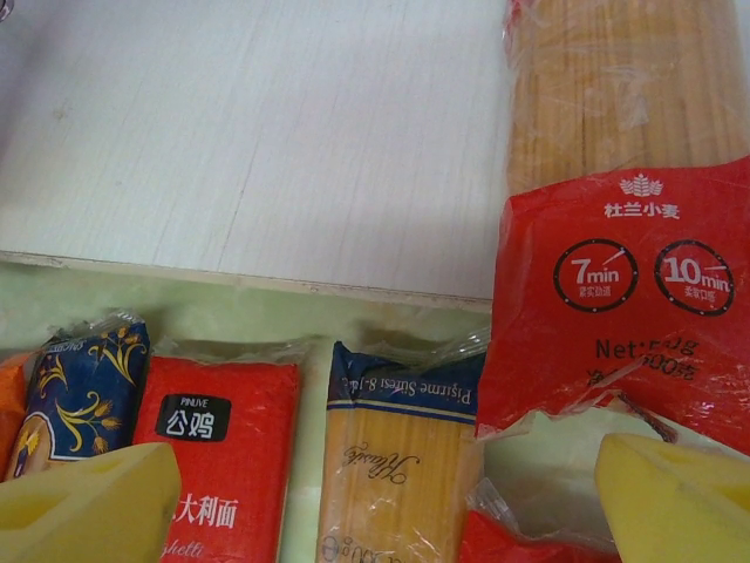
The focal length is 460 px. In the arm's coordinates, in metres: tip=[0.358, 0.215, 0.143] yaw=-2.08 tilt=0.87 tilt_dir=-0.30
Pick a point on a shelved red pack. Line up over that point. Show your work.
Shelved red pack: at (621, 270)
Going straight down, the gripper lands at: (447, 469)
Offset right in the picture ≈ 0.059 m
Offset up in the picture ≈ 0.047 m
Picture right, in the arm's axes = (cos(yaw), sin(yaw)) = (cos(-2.08), sin(-2.08)) = (-0.487, -0.873)
Picture up, in the arm's axes = (-sin(yaw), cos(yaw)) = (0.873, -0.487)
Move = offset right × picture right + offset up × picture up = 0.059 × (-0.487, -0.873) + 0.047 × (0.873, -0.487) = (0.012, -0.074) m
Target = tip + move = (0.358, 0.215) + (0.012, -0.074) = (0.370, 0.141) m
Length of the move = √(0.012² + (-0.074)²) = 0.075 m
Lined up already (within 0.02 m)? 0.075 ≥ 0.02, so no
